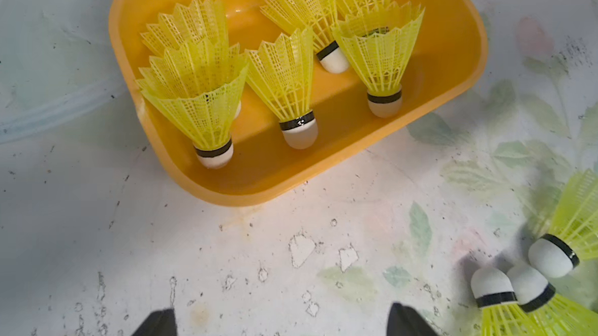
For the fingertips to be even with the neon yellow-green shuttlecock at pixel (195,21), the arm must advance 17.0 cm.
The horizontal and vertical correction to target the neon yellow-green shuttlecock at pixel (195,21) is 5.7 cm left and 3.9 cm up.
